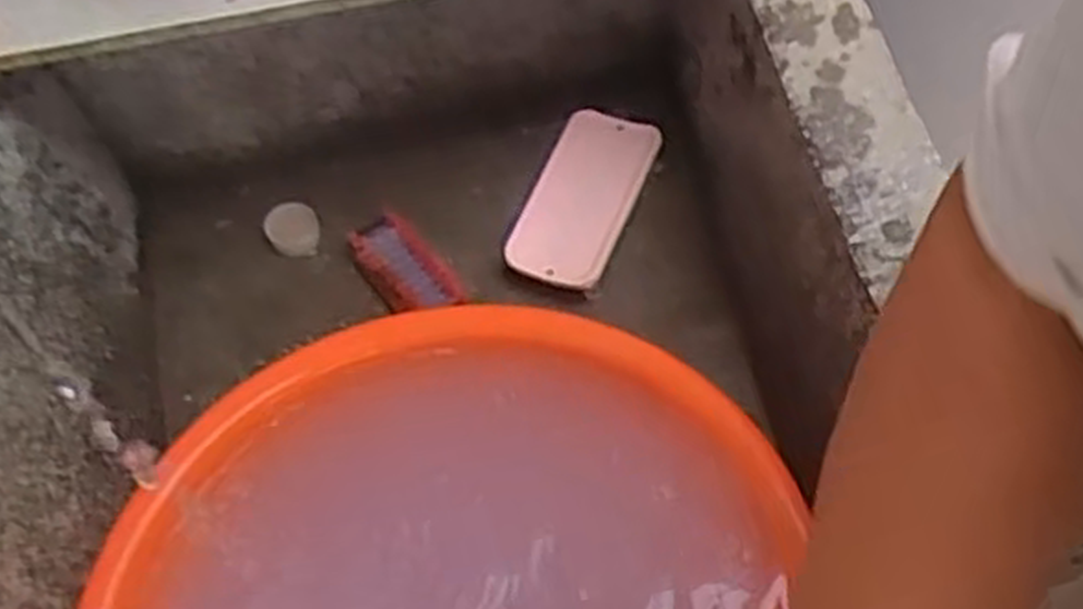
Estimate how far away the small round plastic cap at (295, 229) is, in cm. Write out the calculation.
Edge pixels: (262, 229), (322, 229)
Actual span: about 4.1 cm
Span in the image = 322 - 262 = 60 px
Focal length: about 1140 px
Depth = focal length * actual span / span in the image = 1140 * 4.1 / 60 = 77.9 cm
